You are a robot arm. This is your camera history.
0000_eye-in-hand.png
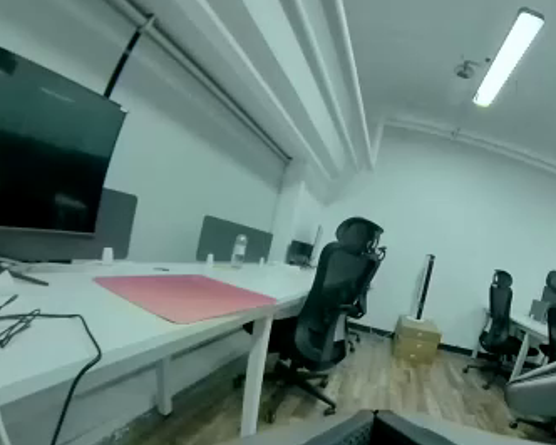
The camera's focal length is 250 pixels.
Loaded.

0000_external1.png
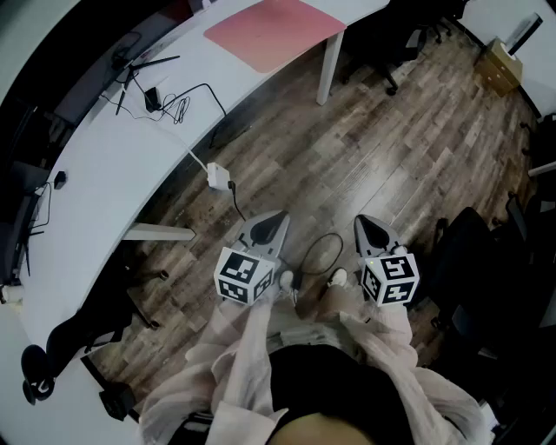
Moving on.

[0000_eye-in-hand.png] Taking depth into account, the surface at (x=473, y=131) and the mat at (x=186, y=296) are 3.55 m apart.
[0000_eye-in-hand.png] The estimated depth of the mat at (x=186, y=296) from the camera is 0.71 m.
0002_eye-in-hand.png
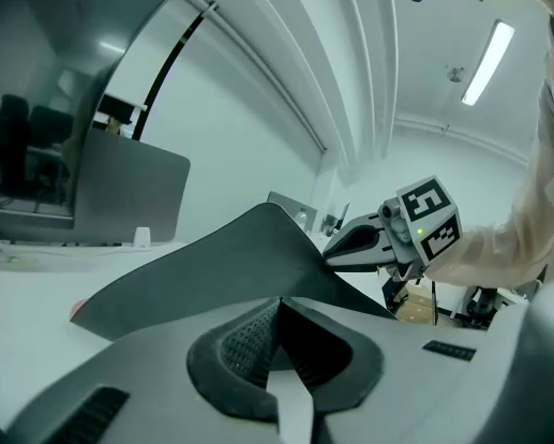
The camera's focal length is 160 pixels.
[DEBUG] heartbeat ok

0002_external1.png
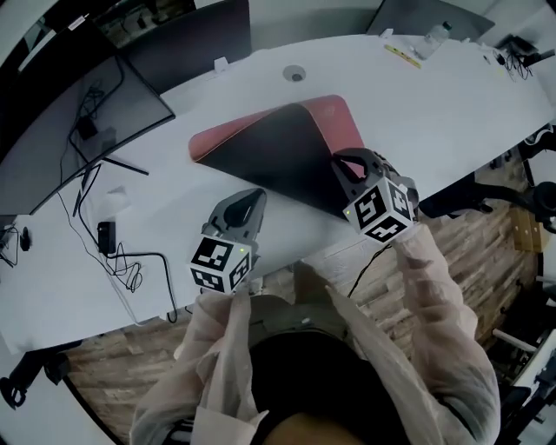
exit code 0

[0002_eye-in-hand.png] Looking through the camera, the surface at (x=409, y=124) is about 1.96 m away.
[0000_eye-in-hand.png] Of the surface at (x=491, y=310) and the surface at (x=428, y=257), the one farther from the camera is the surface at (x=428, y=257).
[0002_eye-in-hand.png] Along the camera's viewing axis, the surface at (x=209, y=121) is 0.67 m out.
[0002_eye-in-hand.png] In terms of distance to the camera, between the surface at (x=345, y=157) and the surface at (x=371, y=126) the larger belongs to the surface at (x=345, y=157).
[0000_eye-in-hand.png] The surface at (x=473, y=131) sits 2.61 m from the camera.
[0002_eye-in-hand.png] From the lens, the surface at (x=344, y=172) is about 2.31 m away.
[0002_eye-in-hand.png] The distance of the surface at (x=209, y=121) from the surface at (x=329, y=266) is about 0.81 m.
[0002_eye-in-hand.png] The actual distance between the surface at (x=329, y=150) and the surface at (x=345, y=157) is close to 0.51 m.
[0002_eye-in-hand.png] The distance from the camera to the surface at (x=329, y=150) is 1.87 m.
